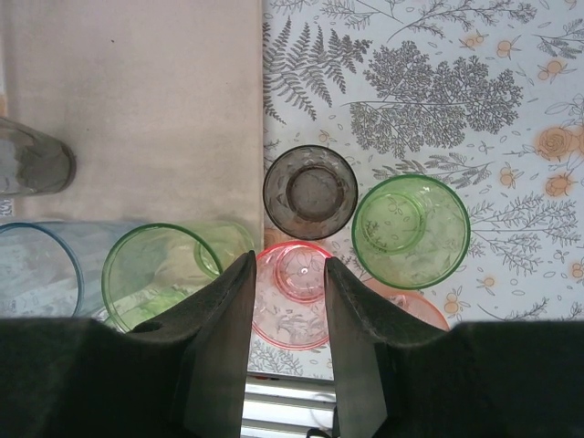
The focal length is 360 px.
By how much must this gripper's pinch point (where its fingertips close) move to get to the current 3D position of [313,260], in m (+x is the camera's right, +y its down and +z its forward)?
(0.021, 0.024, 0.208)

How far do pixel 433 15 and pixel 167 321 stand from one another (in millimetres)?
361

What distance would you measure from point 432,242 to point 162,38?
1.070 feet

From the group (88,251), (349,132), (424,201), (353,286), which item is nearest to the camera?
(353,286)

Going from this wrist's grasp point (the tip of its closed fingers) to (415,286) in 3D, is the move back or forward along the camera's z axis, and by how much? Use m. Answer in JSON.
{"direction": "forward", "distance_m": 0.110}

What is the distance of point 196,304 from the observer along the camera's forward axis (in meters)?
0.092

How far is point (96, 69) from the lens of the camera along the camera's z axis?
365mm

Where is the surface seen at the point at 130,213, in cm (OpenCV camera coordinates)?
(-17.0, -0.5, 37.1)

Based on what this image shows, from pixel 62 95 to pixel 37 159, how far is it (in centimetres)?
9.1

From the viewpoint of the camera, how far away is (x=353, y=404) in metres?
0.076

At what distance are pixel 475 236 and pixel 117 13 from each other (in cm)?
41.6

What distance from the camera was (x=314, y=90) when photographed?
1.133 ft

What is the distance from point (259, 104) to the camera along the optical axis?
34.8cm

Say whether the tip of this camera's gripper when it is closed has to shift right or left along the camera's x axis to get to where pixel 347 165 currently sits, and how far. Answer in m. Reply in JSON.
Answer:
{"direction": "right", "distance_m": 0.042}

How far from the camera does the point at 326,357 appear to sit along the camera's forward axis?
1.190 feet

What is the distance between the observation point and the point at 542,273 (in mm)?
334

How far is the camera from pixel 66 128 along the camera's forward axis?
373 millimetres

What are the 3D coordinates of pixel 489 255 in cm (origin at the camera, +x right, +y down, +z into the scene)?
(18.6, 3.6, 33.8)

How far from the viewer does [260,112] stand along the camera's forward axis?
34.9cm

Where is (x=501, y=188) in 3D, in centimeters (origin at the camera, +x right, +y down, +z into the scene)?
(19.4, -2.7, 33.3)

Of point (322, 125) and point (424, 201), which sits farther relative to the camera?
point (322, 125)

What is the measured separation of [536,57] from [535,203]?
132 mm

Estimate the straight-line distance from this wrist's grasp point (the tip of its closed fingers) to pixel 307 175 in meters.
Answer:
0.208

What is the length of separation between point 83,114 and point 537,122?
1.456 ft

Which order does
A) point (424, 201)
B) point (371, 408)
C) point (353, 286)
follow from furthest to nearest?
1. point (424, 201)
2. point (353, 286)
3. point (371, 408)

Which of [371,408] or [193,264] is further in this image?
[193,264]

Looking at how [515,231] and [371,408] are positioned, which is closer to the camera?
[371,408]
